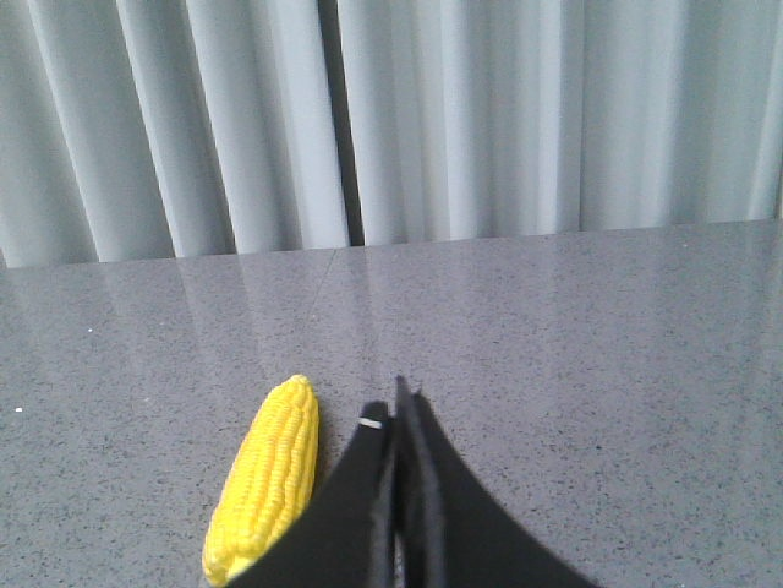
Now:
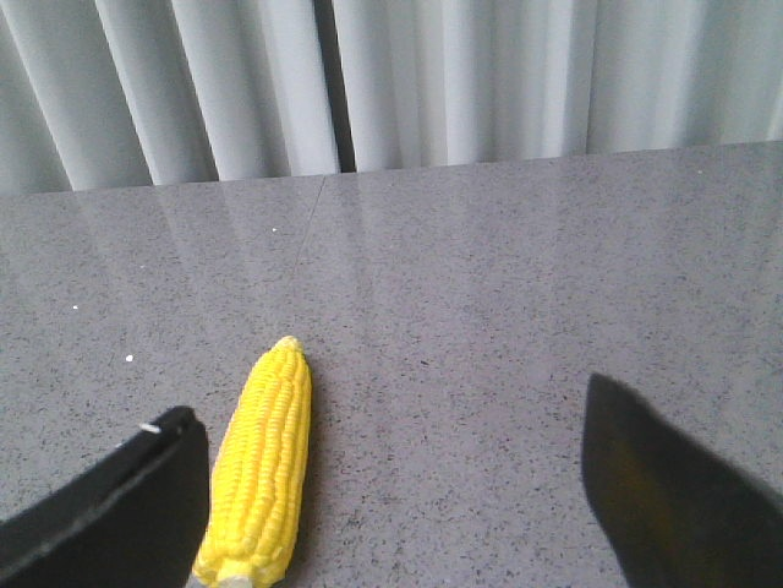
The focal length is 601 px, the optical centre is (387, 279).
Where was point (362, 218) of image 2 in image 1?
[370, 283]
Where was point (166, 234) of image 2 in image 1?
[186, 297]
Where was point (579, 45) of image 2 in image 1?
[567, 133]
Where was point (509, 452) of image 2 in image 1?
[507, 478]
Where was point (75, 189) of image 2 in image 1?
[101, 260]
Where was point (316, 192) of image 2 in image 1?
[327, 262]
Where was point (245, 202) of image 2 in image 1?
[260, 271]
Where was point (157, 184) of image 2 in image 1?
[178, 256]
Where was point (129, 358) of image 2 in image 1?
[146, 399]
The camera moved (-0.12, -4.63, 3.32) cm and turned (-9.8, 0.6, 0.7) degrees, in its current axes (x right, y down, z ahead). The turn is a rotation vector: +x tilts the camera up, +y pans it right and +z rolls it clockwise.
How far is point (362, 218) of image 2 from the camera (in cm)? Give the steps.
Match in image 1: (370, 283)
Lens distortion: small
Corrected for the turn = (370, 283) rotated by (9.8, -0.6, -0.7) degrees = (363, 180)
Parallax in y = 180 − 218 = -38 px
Pixels from centre = 180 − 279 = -99 px
Depth = (focal length × move down − pixels from centre × move ahead) ÷ parallax = (601 × (-4.63) − (-99) × 3.32) ÷ (-38) = (-2782.63 − (-328.68)) ÷ (-38) = -2453.95 ÷ (-38) = 64.6 cm
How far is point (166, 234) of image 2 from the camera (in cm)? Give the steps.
Match in image 1: (186, 297)
Lens distortion: small
Corrected for the turn = (186, 297) rotated by (9.8, -0.6, -0.7) degrees = (177, 196)
Parallax in y = 196 − 234 = -38 px
Pixels from centre = 196 − 279 = -83 px
Depth = (focal length × move down − pixels from centre × move ahead) ÷ parallax = (601 × (-4.63) − (-83) × 3.32) ÷ (-38) = (-2782.63 − (-275.56)) ÷ (-38) = -2507.07 ÷ (-38) = 66.0 cm
